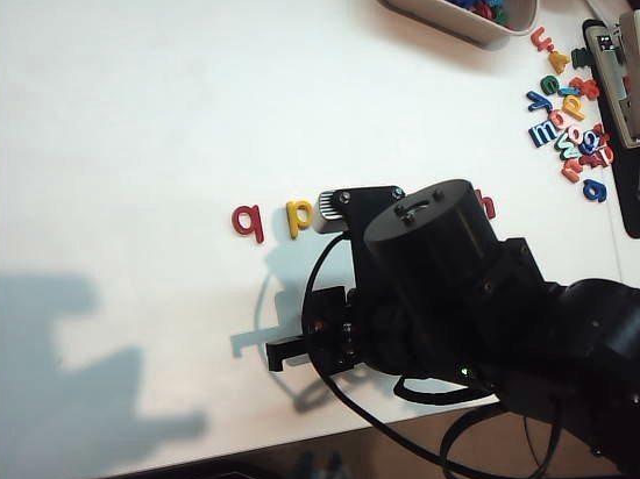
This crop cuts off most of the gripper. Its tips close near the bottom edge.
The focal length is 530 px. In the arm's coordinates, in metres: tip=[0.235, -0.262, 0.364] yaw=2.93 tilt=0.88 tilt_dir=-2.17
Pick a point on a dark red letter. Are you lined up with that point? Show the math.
Dark red letter: at (248, 221)
Going straight down, the gripper lands at: (163, 425)
Offset right in the picture ≈ 0.045 m
Offset up in the picture ≈ 0.163 m
Picture right, in the arm's axes = (cos(yaw), sin(yaw)) = (cos(2.93), sin(2.93)) = (-0.978, 0.210)
Picture up, in the arm's axes = (-sin(yaw), cos(yaw)) = (-0.210, -0.978)
Move = offset right × picture right + offset up × picture up = 0.045 × (-0.978, 0.210) + 0.163 × (-0.210, -0.978) = (-0.078, -0.150) m
Target = tip + move = (0.235, -0.262) + (-0.078, -0.150) = (0.157, -0.412) m
Distance to move = √((-0.078)² + (-0.150)²) = 0.169 m
Lined up (within 0.02 m)? 0.169 ≥ 0.02, so no
